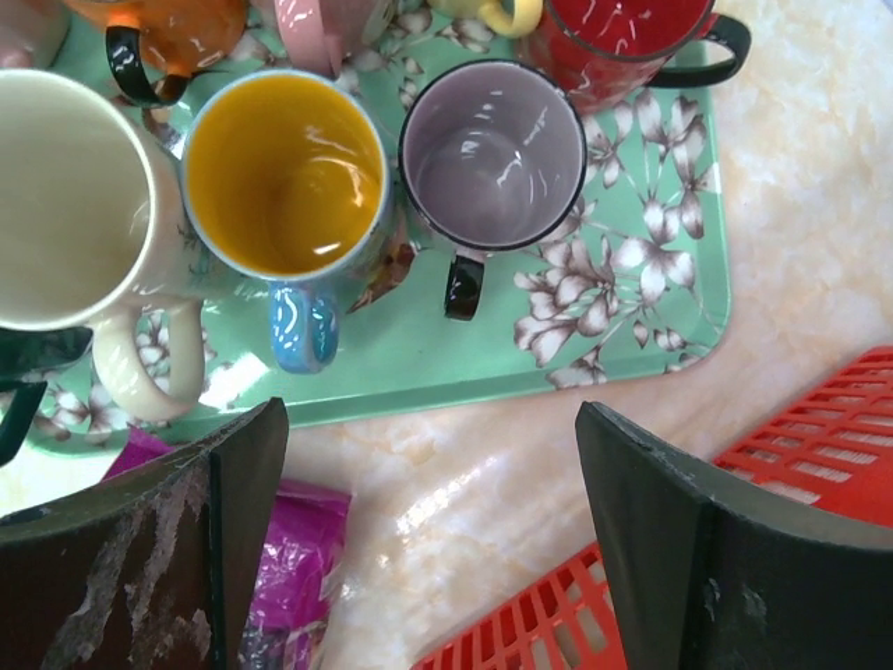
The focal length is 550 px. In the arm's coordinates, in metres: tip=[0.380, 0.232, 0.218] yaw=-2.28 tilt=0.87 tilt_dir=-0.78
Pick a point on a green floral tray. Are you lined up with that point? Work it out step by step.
Green floral tray: pixel (621, 296)
Spot straight below the gripper: (411, 371)
Offset right in the picture ≈ 0.134 m
Offset up in the picture ≈ 0.048 m
Picture right, in the arm's axes = (cos(yaw), sin(yaw)) = (cos(-2.28), sin(-2.28)) = (-0.651, -0.759)
Picture up, in the arm's axes = (-sin(yaw), cos(yaw)) = (0.759, -0.651)
Move = offset right * picture right + offset up * picture up = 0.134 * (-0.651, -0.759) + 0.048 * (0.759, -0.651) = (-0.051, -0.133) m
New position = tip + move = (0.380, 0.232) + (-0.051, -0.133) = (0.329, 0.099) m
Distance to move = sqrt((-0.051)^2 + (-0.133)^2) = 0.142 m
Lined up (within 0.02 m)? 0.142 >= 0.02, so no
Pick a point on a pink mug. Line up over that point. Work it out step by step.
Pink mug: pixel (32, 24)
Spot straight below the gripper: (411, 371)
Offset right in the picture ≈ -0.204 m
Offset up in the picture ≈ 0.186 m
Picture right, in the arm's axes = (cos(yaw), sin(yaw)) = (cos(-2.28), sin(-2.28)) = (-0.651, -0.759)
Picture up, in the arm's axes = (-sin(yaw), cos(yaw)) = (0.759, -0.651)
Move = offset right * picture right + offset up * picture up = -0.204 * (-0.651, -0.759) + 0.186 * (0.759, -0.651) = (0.274, 0.034) m
New position = tip + move = (0.380, 0.232) + (0.274, 0.034) = (0.654, 0.266) m
Distance to move = sqrt(0.274^2 + 0.034^2) = 0.276 m
Lined up before the move (within 0.02 m)? 0.276 >= 0.02, so no
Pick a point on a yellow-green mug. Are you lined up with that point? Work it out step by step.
Yellow-green mug: pixel (516, 24)
Spot straight below the gripper: (411, 371)
Offset right in the picture ≈ 0.046 m
Offset up in the picture ≈ 0.172 m
Picture right, in the arm's axes = (cos(yaw), sin(yaw)) = (cos(-2.28), sin(-2.28)) = (-0.651, -0.759)
Picture up, in the arm's axes = (-sin(yaw), cos(yaw)) = (0.759, -0.651)
Move = offset right * picture right + offset up * picture up = 0.046 * (-0.651, -0.759) + 0.172 * (0.759, -0.651) = (0.101, -0.147) m
New position = tip + move = (0.380, 0.232) + (0.101, -0.147) = (0.481, 0.085) m
Distance to move = sqrt(0.101^2 + (-0.147)^2) = 0.178 m
Lined up (within 0.02 m)? 0.178 >= 0.02, so no
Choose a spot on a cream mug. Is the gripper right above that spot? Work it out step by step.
Cream mug: pixel (101, 250)
Spot straight below the gripper: (411, 371)
Offset right in the picture ≈ -0.167 m
Offset up in the picture ≈ 0.066 m
Picture right, in the arm's axes = (cos(yaw), sin(yaw)) = (cos(-2.28), sin(-2.28)) = (-0.651, -0.759)
Picture up, in the arm's axes = (-sin(yaw), cos(yaw)) = (0.759, -0.651)
Move = offset right * picture right + offset up * picture up = -0.167 * (-0.651, -0.759) + 0.066 * (0.759, -0.651) = (0.159, 0.084) m
New position = tip + move = (0.380, 0.232) + (0.159, 0.084) = (0.539, 0.316) m
Distance to move = sqrt(0.159^2 + 0.084^2) = 0.180 m
Lined up (within 0.02 m)? 0.180 >= 0.02, so no
